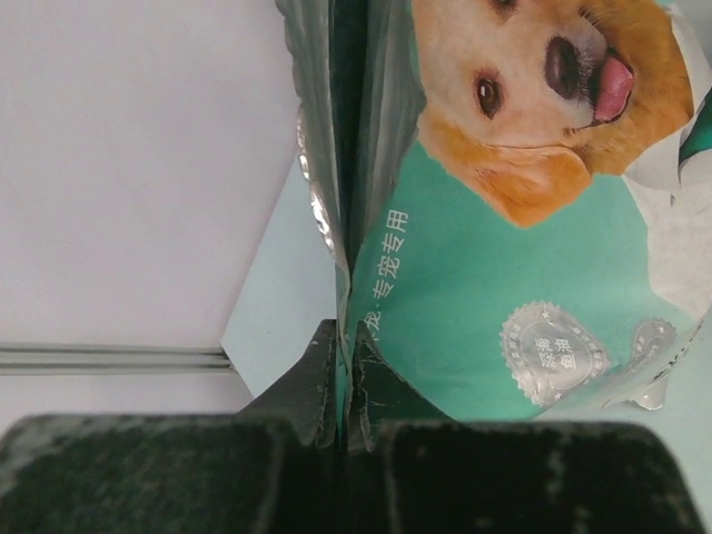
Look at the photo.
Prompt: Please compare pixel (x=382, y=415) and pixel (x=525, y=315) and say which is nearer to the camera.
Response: pixel (x=382, y=415)

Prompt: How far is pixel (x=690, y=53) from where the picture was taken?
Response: about 183 millimeters

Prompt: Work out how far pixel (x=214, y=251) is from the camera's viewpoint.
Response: about 732 millimeters

